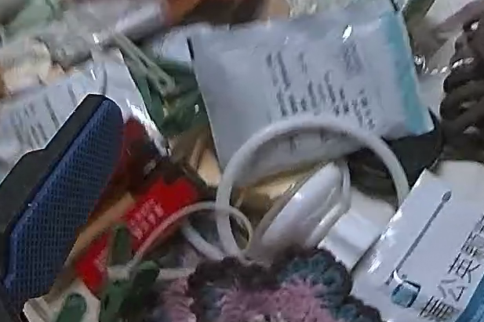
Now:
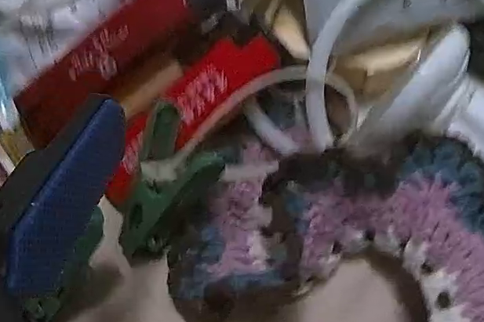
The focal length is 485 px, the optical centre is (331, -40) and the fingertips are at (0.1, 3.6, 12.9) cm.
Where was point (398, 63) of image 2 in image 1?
[284, 193]
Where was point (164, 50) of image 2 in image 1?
[120, 184]
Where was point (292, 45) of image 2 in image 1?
[210, 180]
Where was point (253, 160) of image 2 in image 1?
[189, 263]
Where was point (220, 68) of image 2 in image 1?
[158, 200]
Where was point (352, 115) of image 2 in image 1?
[249, 234]
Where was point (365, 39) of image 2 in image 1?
[262, 175]
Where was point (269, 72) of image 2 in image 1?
[191, 204]
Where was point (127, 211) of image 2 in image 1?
[101, 298]
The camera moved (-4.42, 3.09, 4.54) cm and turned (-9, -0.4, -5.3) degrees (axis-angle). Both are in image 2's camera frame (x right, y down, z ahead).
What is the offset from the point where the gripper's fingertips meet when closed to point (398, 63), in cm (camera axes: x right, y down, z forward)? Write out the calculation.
In image 1: (284, 193)
Lens distortion: large, but it has little effect on this depth
Without the rotation = (284, 193) rotated by (9, 0.4, 5.3) degrees = (273, 100)
Shift in x = 273 - 398 = -125 px
Pixels from centre = 273 - 331 = -58 px
Depth = (focal length × move right - pixels from centre × move ahead) / shift = (485 × (-4.42) - (-58) × 4.54) / (-125) = (-2143.7 - (-263.32)) / (-125) = -1880.38 / (-125) = 15.0 cm
Right of the camera = (x - centre x) × depth / focal length = (398 - 331) × 15.0 / 485 = 2.1 cm
Down from the camera = (y - centre y) × depth / focal length = (63 - (-40)) × 15.0 / 485 = 3.2 cm
Offset = (right, down, depth) - fingertips = (2.1, 3.2, 15.0) - (0.1, 3.6, 12.9) = (2.0, -0.4, 2.1) cm
Between the fingers? no
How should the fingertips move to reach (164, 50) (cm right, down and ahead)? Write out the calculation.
In image 1: (120, 184)
Lens distortion: too large to triangulate
Depth by eye ≈ 14.3 cm
Right of the camera ≈ -5.2 cm
Down from the camera ≈ 2.8 cm
Offset = (right, down, depth) - fingertips = (-5.2, 2.8, 14.3) - (0.1, 3.6, 12.9) = (-5.3, -0.8, 1.4) cm
Between the fingers? no
